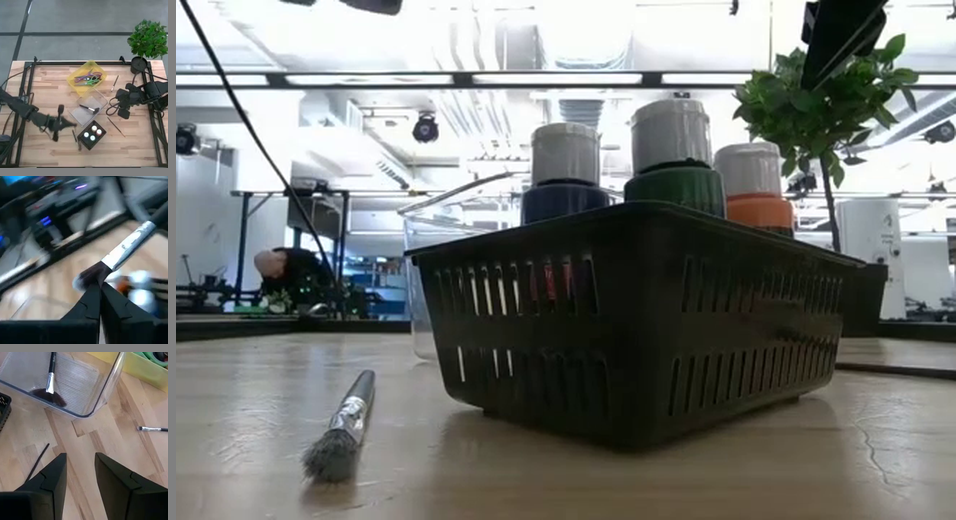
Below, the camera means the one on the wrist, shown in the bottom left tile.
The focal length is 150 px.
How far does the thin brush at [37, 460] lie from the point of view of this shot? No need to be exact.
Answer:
30 centimetres.
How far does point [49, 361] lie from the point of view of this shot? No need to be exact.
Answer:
33 centimetres.
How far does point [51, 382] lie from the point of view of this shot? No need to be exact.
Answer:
32 centimetres.
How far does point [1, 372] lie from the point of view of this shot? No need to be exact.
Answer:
31 centimetres.
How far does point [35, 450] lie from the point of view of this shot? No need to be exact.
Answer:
31 centimetres.
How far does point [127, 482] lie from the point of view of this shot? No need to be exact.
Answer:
7 centimetres.
